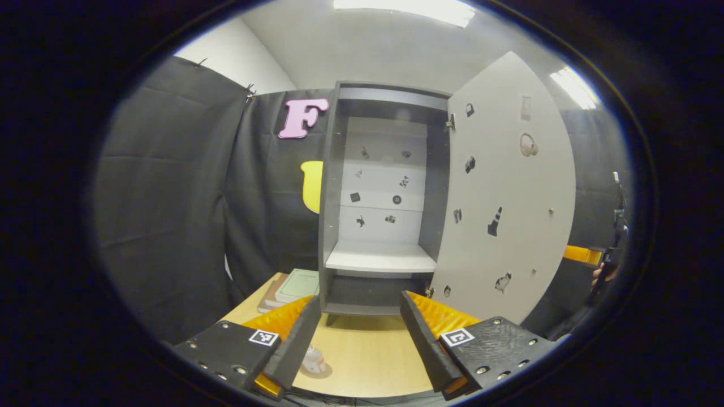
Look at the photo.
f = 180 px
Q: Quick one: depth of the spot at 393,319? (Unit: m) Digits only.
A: 0.638
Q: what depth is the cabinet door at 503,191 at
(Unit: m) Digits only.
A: 0.250
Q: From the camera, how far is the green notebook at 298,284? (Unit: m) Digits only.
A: 0.704
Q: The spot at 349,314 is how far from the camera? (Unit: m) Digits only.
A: 0.521
